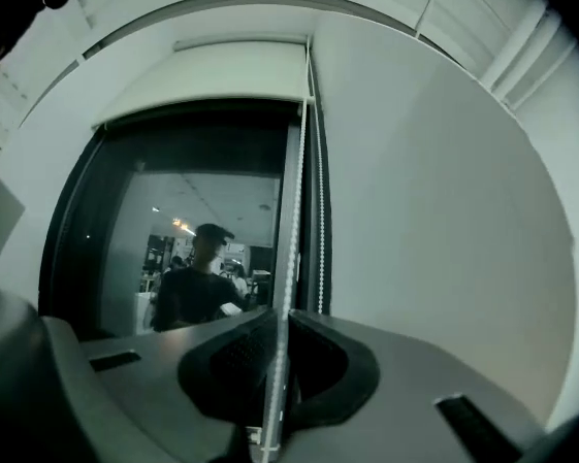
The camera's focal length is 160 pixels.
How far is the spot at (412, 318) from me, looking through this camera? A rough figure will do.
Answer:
It's 4 in away.
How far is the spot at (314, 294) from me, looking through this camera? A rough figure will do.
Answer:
It's 8 in away.
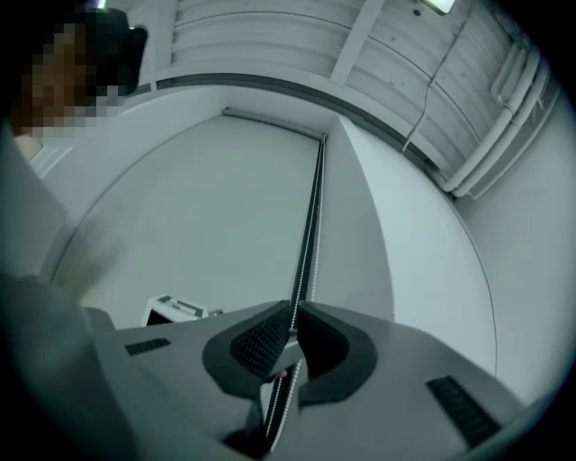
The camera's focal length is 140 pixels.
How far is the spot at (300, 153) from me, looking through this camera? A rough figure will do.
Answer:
It's 25 in away.
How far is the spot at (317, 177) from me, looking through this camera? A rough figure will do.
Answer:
It's 22 in away.
